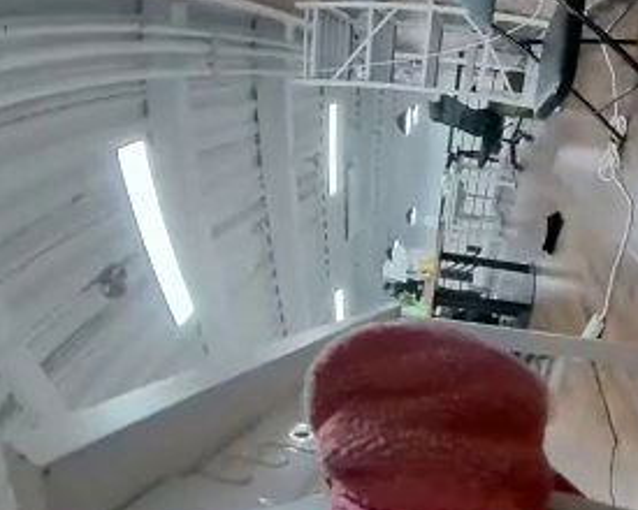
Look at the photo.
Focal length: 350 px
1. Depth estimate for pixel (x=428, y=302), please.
2.23 m.
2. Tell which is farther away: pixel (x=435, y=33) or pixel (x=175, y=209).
Pixel (x=175, y=209).
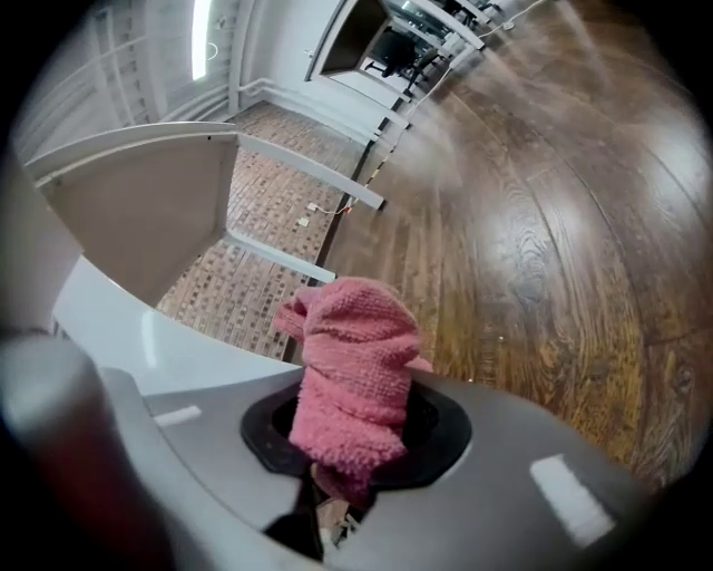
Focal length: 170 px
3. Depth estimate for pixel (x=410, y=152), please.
0.65 m.
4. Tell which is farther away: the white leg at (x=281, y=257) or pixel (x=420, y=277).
The white leg at (x=281, y=257).
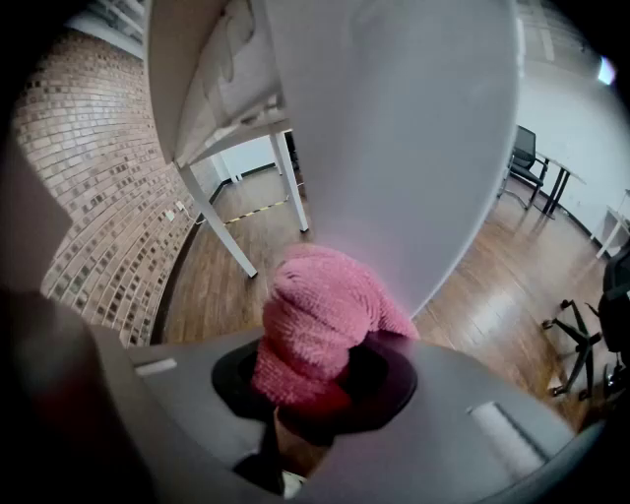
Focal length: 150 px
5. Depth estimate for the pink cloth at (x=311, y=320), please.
0.06 m.
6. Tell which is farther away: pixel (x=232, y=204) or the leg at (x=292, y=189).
Pixel (x=232, y=204).
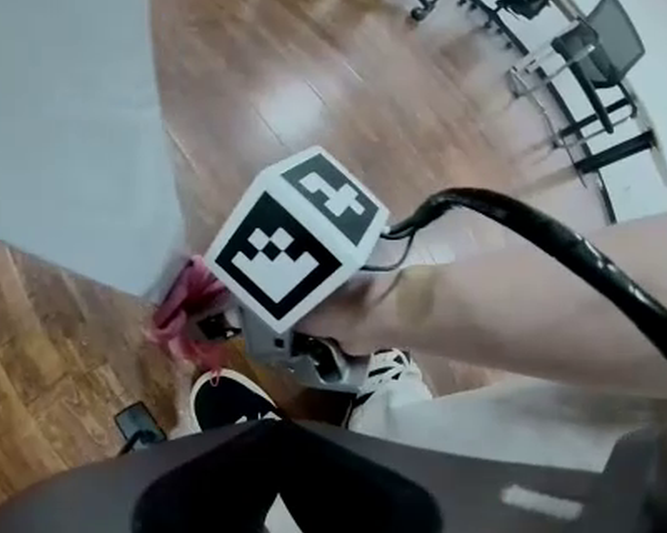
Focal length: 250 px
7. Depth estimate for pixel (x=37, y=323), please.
0.20 m.
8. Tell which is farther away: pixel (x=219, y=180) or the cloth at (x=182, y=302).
Pixel (x=219, y=180).
